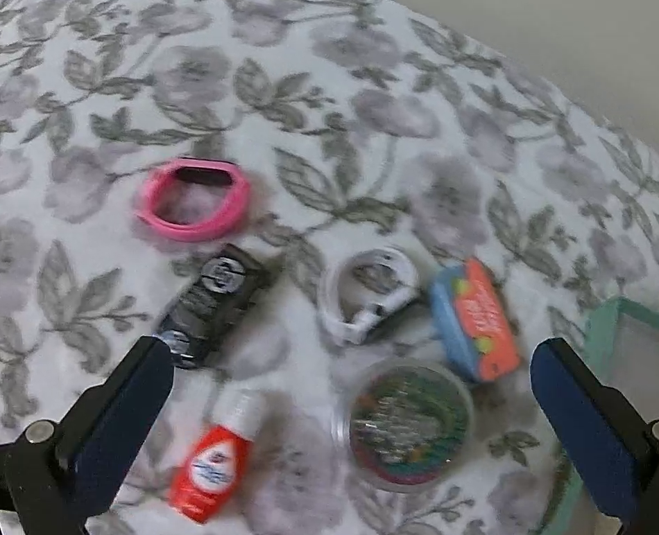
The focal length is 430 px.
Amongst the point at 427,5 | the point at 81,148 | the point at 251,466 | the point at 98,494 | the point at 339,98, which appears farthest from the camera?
the point at 427,5

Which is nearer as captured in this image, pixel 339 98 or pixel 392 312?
pixel 392 312

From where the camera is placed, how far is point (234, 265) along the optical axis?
0.216 meters

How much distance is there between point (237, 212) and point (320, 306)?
73 mm

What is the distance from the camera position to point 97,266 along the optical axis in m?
0.228

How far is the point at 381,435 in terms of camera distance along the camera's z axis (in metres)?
0.195

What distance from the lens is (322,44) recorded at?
0.317 metres

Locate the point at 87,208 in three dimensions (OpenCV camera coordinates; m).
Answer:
(-0.154, -0.034, 0.239)

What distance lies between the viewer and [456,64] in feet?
1.095

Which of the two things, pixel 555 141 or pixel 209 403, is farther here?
pixel 555 141

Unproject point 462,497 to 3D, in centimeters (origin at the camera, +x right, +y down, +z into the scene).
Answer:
(7.4, 13.6, 21.4)

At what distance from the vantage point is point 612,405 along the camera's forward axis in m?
0.074

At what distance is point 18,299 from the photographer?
0.692 ft

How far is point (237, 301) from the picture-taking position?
0.711 ft

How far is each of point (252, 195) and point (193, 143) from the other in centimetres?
5.6

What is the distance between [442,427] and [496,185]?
180mm

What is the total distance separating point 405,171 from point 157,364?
223 millimetres

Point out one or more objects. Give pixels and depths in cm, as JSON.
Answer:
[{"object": "floral cloth", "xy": [87, 104], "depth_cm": 26.4}]
